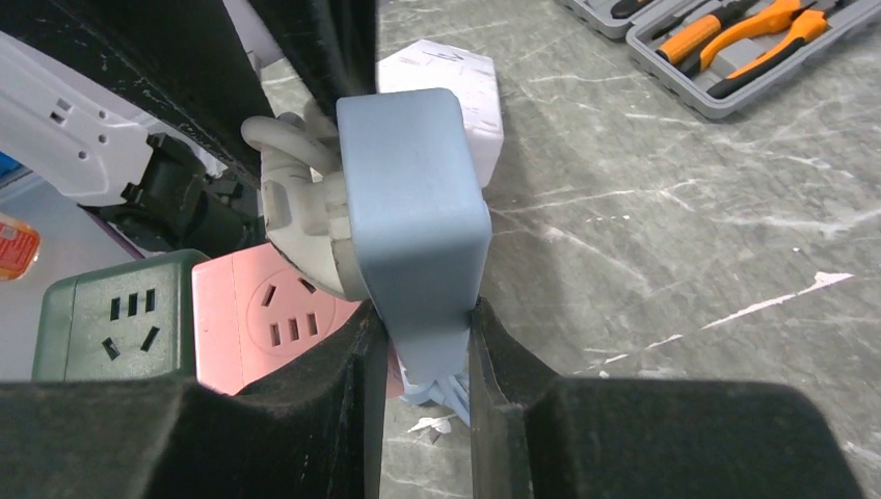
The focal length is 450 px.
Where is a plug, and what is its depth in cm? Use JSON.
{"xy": [114, 335], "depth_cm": 15.6}
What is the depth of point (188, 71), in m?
0.110
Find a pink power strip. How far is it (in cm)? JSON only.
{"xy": [264, 314], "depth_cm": 15.3}
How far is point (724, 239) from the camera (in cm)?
33.5
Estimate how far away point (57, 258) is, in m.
0.581
